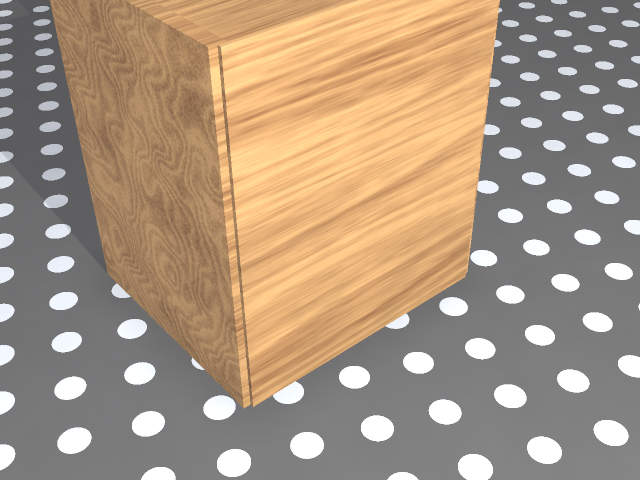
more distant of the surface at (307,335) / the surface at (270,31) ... The surface at (307,335)
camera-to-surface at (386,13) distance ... 55.0 cm
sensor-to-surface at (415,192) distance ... 66.4 cm
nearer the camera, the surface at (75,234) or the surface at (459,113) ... The surface at (459,113)
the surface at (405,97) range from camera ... 60.2 cm
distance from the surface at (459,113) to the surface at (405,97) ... 7.0 cm
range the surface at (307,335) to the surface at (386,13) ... 25.3 cm
